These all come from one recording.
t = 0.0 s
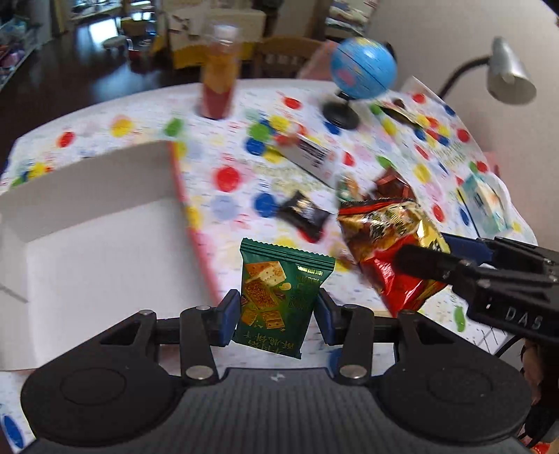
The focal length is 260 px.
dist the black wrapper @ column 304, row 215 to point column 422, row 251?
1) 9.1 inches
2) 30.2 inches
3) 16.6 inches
1)
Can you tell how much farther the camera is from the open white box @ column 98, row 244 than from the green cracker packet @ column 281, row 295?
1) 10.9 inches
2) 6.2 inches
2)
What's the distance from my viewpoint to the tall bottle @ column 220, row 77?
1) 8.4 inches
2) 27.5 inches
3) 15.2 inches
3)
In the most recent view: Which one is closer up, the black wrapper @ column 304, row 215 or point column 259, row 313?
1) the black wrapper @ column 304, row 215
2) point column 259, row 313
2)
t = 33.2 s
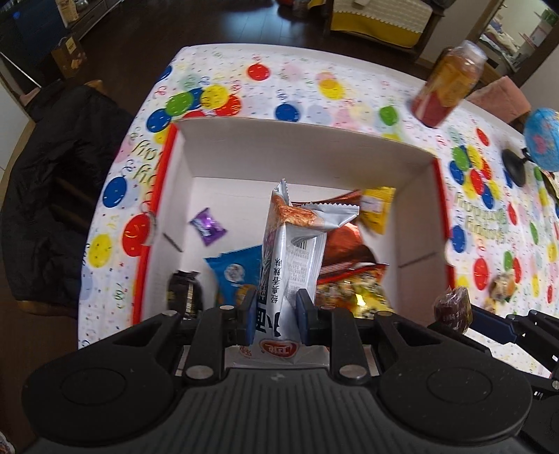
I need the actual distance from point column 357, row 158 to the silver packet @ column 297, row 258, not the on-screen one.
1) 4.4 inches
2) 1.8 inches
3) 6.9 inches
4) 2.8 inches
3)
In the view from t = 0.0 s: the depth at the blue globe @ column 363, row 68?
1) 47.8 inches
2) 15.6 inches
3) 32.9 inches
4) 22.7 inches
2)
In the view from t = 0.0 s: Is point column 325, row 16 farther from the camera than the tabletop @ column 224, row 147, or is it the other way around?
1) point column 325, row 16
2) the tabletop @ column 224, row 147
1)
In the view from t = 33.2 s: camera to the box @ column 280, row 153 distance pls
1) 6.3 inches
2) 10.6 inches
2)
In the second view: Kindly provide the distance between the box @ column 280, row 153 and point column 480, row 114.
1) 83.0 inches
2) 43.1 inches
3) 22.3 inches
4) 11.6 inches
3)
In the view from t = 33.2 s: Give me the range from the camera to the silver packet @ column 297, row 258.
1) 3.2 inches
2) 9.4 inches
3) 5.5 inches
3)
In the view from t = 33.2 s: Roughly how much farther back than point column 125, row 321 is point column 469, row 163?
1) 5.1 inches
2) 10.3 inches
1)
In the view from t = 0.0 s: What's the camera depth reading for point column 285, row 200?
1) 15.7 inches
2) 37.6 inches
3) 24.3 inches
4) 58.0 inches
1)
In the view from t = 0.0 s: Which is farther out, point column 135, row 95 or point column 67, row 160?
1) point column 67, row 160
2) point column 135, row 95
2)
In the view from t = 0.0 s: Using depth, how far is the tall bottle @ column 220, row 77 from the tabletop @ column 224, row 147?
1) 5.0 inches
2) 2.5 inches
1)
